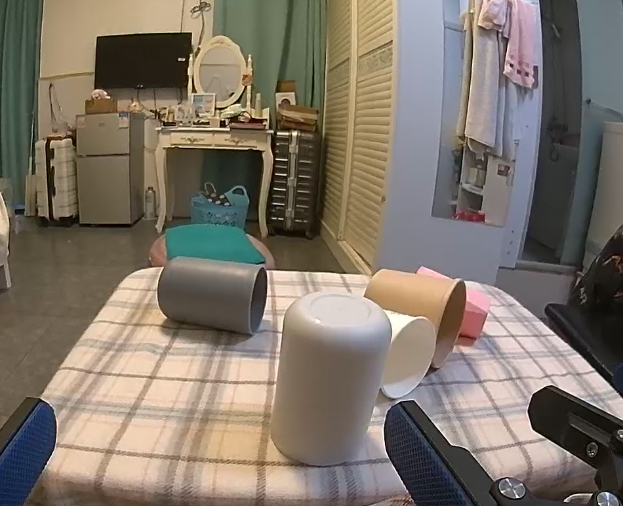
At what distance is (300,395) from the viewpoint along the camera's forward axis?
0.23 meters

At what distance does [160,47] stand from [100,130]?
0.79 meters

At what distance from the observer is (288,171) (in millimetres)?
2576

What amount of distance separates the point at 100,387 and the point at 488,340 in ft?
1.40

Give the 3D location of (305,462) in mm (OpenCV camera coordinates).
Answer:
(1, 138, 244)

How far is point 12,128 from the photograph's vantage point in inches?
100.56

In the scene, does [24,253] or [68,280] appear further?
[24,253]

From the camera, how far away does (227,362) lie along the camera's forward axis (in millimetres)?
351

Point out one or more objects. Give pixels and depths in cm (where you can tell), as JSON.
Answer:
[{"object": "plaid-covered table", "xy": [168, 410], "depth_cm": 27.4}, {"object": "grey cup", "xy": [212, 293], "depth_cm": 37.8}, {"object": "brown paper cup", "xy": [420, 309]}, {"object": "pink cup", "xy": [473, 305], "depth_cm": 43.2}, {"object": "white paper cup", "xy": [406, 354], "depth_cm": 33.1}]

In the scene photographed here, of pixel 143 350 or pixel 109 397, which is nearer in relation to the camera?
pixel 109 397

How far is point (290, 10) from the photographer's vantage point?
2.63 meters

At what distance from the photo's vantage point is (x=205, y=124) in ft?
8.11

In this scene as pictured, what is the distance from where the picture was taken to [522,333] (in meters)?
0.48

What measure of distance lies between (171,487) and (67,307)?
1495mm

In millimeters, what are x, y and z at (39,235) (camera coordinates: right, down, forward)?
(-1814, -153, 2286)

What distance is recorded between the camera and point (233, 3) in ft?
8.36

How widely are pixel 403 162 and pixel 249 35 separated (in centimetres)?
183.2

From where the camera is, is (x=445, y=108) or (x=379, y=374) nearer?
(x=379, y=374)
